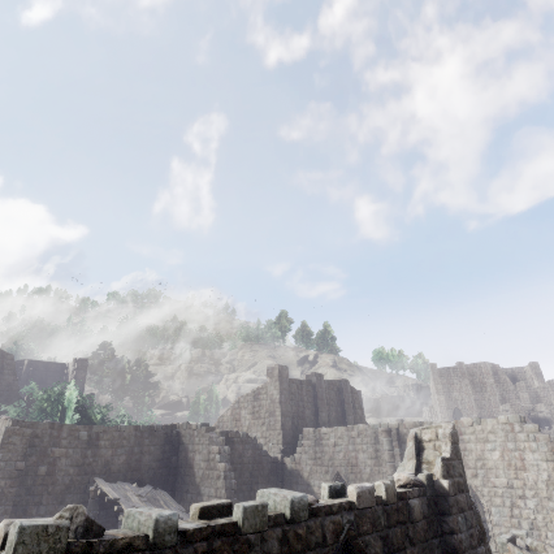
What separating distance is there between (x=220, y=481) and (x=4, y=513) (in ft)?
33.7

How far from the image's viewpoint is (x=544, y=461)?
22.6 m

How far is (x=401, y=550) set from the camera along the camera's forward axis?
919cm

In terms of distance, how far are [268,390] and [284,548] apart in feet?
98.2

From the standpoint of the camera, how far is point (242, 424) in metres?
37.8

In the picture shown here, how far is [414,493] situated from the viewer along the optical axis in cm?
1009

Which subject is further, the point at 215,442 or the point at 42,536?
the point at 215,442

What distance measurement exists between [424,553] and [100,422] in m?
34.2

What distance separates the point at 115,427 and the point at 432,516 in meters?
20.0

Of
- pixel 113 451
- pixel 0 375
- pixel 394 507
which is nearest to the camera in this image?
pixel 394 507

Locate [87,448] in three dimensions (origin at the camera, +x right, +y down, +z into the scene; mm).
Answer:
(-10533, 9377, 23823)

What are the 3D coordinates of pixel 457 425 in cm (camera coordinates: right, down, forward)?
(1026, 846, 2570)

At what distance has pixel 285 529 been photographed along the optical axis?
276 inches

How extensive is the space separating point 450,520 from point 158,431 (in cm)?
2068

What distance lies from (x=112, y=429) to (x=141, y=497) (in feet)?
17.4

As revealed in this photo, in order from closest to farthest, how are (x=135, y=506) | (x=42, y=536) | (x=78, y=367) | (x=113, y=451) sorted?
1. (x=42, y=536)
2. (x=135, y=506)
3. (x=113, y=451)
4. (x=78, y=367)

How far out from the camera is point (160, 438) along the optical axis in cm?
2716

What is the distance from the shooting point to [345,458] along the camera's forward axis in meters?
30.1

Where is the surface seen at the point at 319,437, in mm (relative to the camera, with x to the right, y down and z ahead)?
(2920, 11480, 31868)

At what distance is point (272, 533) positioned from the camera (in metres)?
6.81

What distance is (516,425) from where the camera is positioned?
23.7 meters

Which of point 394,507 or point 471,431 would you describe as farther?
point 471,431

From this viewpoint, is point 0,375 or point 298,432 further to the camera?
point 0,375
